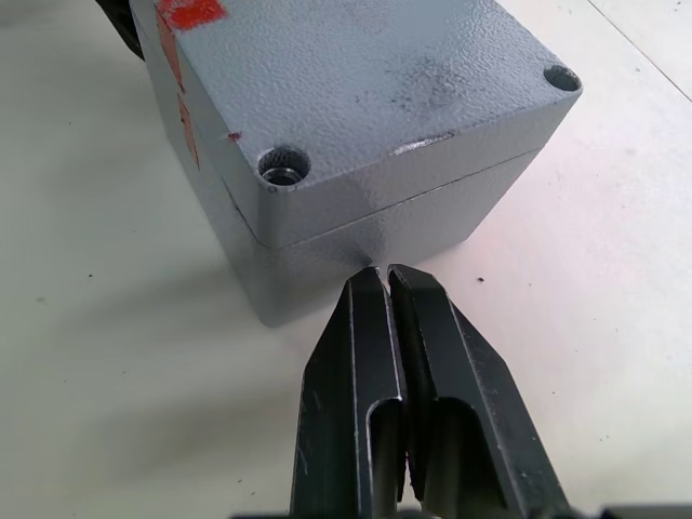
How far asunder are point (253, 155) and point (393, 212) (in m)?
0.032

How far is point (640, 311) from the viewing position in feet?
0.431

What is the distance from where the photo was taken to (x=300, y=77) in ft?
0.233

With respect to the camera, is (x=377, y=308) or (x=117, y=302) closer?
(x=377, y=308)

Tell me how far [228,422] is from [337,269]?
0.043 m

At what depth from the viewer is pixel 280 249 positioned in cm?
7.5

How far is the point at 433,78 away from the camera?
76 millimetres

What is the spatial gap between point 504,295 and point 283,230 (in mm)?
81

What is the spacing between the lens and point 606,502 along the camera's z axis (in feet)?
0.334

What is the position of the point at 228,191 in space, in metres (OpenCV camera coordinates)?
(-0.022, -0.012, 0.080)

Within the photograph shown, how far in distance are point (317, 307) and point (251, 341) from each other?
19 mm

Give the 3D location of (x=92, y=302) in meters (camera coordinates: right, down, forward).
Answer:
(-0.063, 0.011, 0.104)

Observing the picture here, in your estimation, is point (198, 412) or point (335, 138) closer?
point (335, 138)

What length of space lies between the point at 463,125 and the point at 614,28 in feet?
0.714

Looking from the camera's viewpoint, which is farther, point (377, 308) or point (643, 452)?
point (643, 452)

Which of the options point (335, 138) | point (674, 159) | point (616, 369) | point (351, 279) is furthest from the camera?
point (674, 159)

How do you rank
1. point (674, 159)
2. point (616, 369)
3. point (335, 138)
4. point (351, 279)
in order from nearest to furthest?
point (335, 138) < point (351, 279) < point (616, 369) < point (674, 159)

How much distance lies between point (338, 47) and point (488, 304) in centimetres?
8.2

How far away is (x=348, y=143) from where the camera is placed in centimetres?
6.5

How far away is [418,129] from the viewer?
0.069 meters

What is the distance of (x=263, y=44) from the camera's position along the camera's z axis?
0.074 metres

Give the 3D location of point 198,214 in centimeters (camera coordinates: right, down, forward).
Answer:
(-4.3, -1.2, 12.2)

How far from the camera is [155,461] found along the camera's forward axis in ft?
0.295
